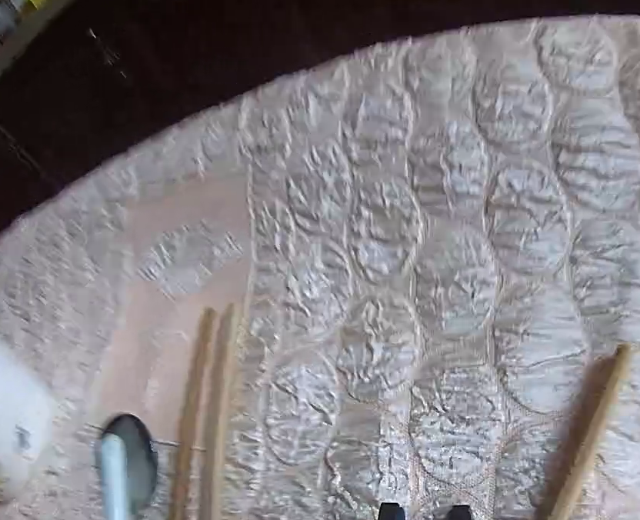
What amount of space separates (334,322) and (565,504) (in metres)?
0.10

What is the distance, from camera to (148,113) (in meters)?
0.89

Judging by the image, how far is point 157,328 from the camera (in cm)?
22.9

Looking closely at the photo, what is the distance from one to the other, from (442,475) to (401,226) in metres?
0.09

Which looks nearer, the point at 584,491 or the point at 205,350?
the point at 584,491

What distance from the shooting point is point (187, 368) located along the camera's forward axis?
0.656 ft

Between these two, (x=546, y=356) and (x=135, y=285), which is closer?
(x=546, y=356)

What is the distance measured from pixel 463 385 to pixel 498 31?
147 mm

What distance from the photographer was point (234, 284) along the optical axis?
213 millimetres

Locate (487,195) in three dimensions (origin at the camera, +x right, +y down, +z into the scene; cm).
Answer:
(5.8, -2.5, 16.3)

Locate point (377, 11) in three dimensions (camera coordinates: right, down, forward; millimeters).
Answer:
(66, -400, 677)

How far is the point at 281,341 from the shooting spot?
182 millimetres

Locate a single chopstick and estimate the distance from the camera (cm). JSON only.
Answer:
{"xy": [579, 458], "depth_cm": 10.4}

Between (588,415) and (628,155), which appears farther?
(628,155)

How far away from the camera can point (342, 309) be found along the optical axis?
0.18 metres

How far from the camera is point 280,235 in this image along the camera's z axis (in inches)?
8.13

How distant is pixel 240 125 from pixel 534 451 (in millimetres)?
196

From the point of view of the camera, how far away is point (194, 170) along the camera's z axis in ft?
0.79
